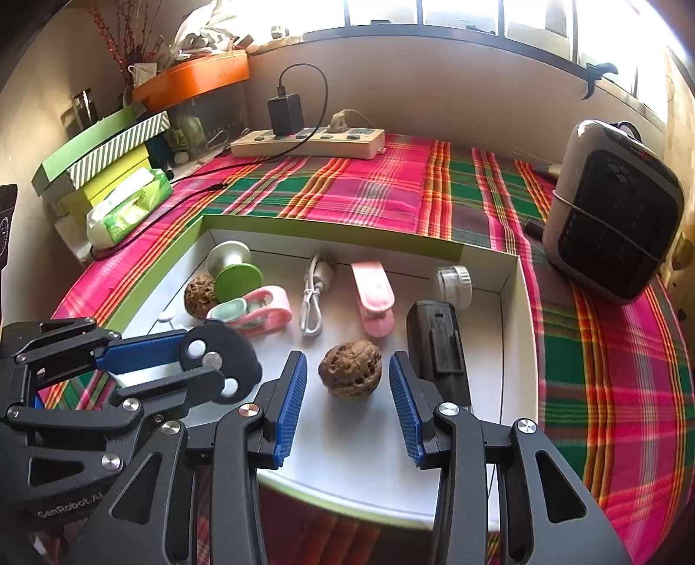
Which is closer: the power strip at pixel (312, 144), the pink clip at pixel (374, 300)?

The pink clip

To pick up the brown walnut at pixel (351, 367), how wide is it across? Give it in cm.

3.0 cm

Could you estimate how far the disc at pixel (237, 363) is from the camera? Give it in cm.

12.7 cm

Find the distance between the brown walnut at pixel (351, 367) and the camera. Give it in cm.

11.4 cm

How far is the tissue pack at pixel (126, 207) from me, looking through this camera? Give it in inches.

9.9 in

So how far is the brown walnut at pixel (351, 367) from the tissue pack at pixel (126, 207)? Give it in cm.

35.4 cm

